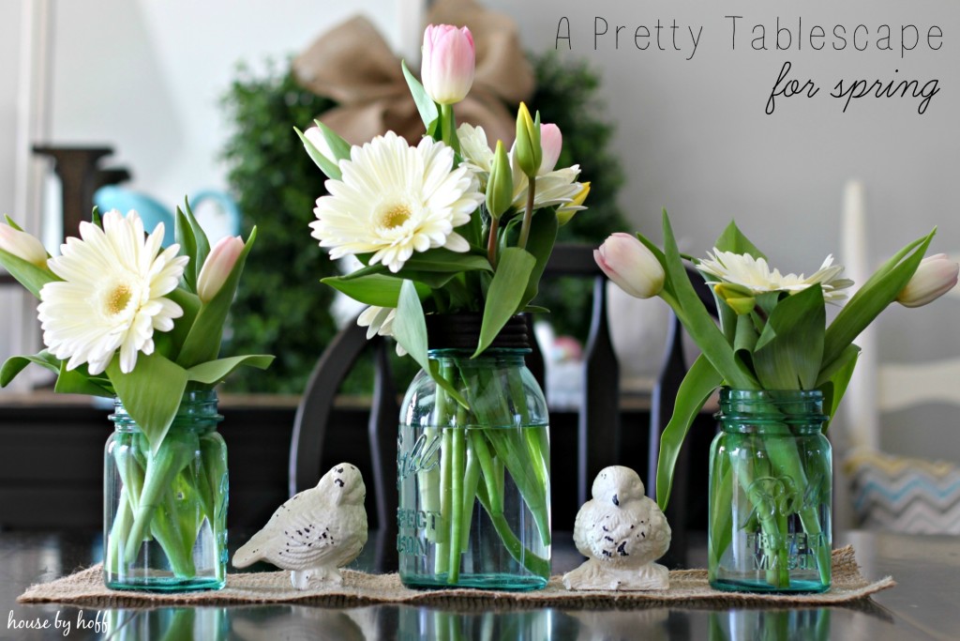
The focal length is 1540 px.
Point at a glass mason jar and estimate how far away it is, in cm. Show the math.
Pixel: (475, 465)
Endpoints: (473, 587), (475, 316)
Size in the image = sqrt((475 - 473)^2 + (587 - 316)^2) = 271 px
Actual size: about 17.3 cm
Depth = focal length * actual size / size in the image = 1540 * 17.3 / 271 = 98.3 cm
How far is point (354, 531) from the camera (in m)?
1.004
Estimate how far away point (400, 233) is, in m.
0.932
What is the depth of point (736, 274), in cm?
99.8
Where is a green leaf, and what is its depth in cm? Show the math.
Pixel: (700, 317)
Endpoints: (664, 211), (738, 389)
Size in the image = sqrt((738 - 664)^2 + (389 - 211)^2) = 193 px
Actual size: about 12.4 cm
Depth = focal length * actual size / size in the image = 1540 * 12.4 / 193 = 98.9 cm
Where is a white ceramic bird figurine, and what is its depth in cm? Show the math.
Pixel: (314, 529)
Endpoints: (237, 567), (366, 488)
Size in the image = sqrt((366 - 237)^2 + (567 - 488)^2) = 151 px
Actual size: about 9.9 cm
Depth = focal length * actual size / size in the image = 1540 * 9.9 / 151 = 101.0 cm
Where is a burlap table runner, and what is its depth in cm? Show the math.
Pixel: (461, 600)
Endpoints: (17, 600), (891, 587)
Size in the image = sqrt((891 - 17)^2 + (600 - 587)^2) = 874 px
Actual size: about 57.4 cm
Depth = focal length * actual size / size in the image = 1540 * 57.4 / 874 = 101.1 cm
